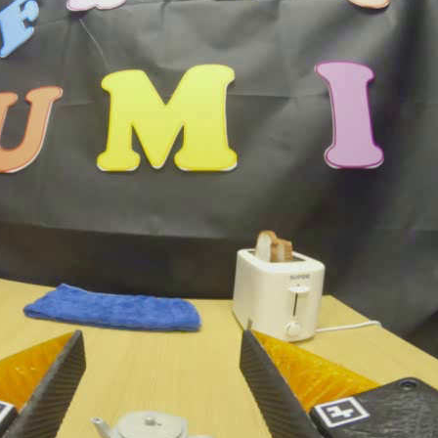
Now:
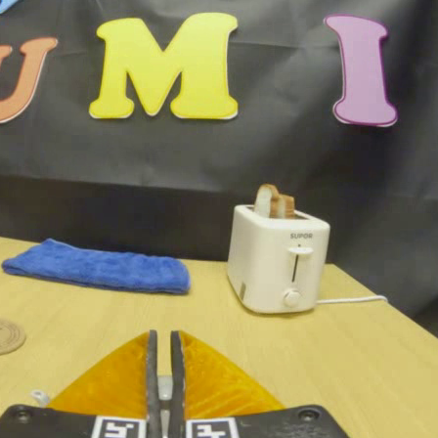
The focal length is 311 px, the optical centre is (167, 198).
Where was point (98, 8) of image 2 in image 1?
[100, 57]
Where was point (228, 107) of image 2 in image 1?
[228, 159]
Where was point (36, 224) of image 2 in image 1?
[47, 268]
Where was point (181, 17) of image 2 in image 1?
[181, 69]
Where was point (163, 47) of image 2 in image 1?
[166, 100]
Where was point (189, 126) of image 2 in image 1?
[192, 178]
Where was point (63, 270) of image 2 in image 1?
[82, 314]
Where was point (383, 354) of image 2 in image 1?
[377, 372]
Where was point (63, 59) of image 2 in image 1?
[69, 109]
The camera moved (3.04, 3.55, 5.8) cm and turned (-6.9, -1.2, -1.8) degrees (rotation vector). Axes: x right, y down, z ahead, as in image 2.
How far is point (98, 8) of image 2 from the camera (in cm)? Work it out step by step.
In image 1: (100, 57)
Lens distortion: too large to triangulate
Estimated depth ≈ 69.4 cm
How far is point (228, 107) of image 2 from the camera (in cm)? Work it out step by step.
In image 1: (228, 159)
Lens distortion: too large to triangulate
Estimated depth ≈ 64.3 cm
